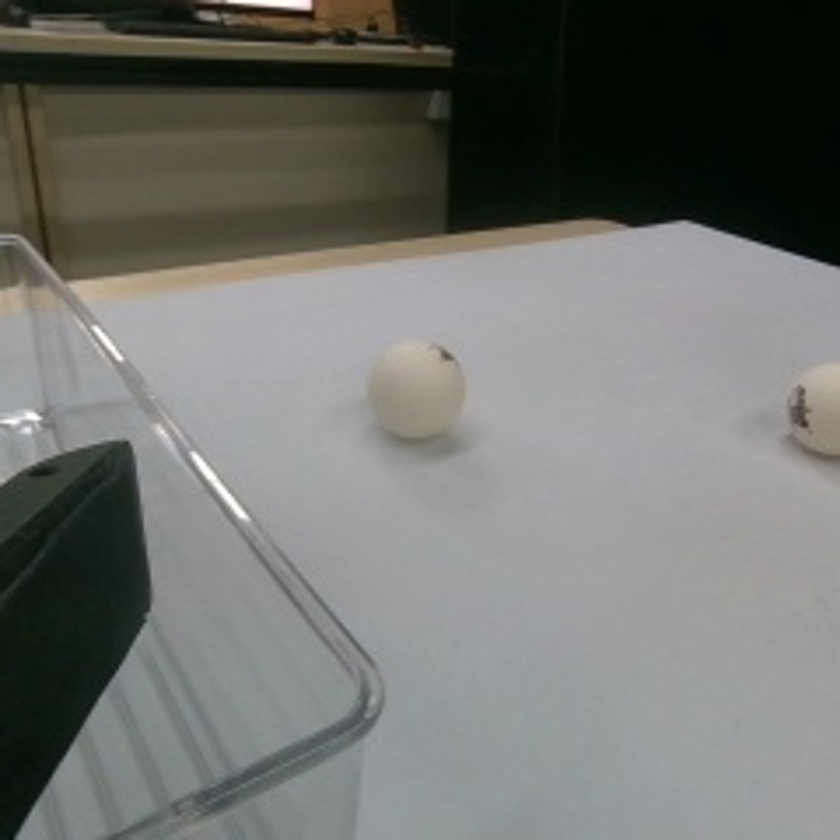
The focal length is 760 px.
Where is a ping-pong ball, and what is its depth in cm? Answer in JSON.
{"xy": [838, 397], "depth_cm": 31.2}
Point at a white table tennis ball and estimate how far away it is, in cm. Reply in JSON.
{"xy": [414, 390], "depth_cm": 29.3}
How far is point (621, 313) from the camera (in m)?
0.48
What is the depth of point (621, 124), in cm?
123.5
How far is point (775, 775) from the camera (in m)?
0.18
